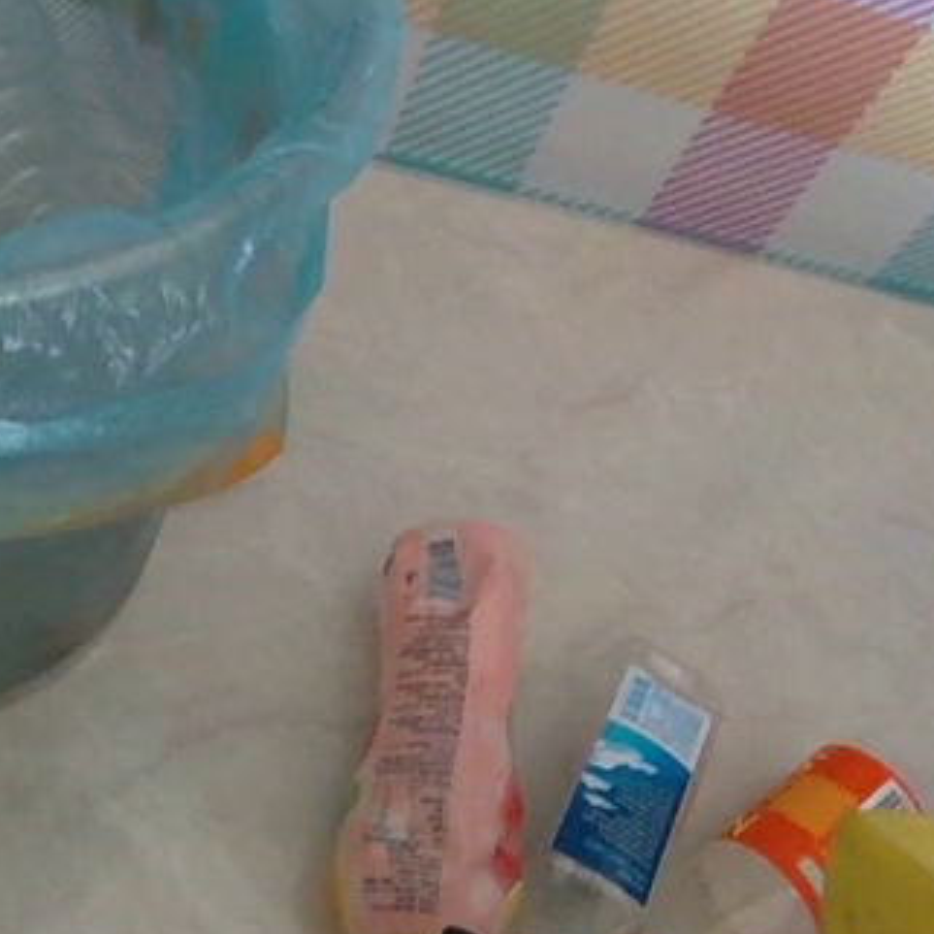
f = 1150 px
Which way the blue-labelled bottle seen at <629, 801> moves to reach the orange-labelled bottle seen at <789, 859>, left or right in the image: right.
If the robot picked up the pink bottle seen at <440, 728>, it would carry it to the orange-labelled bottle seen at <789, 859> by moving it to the right in the frame.
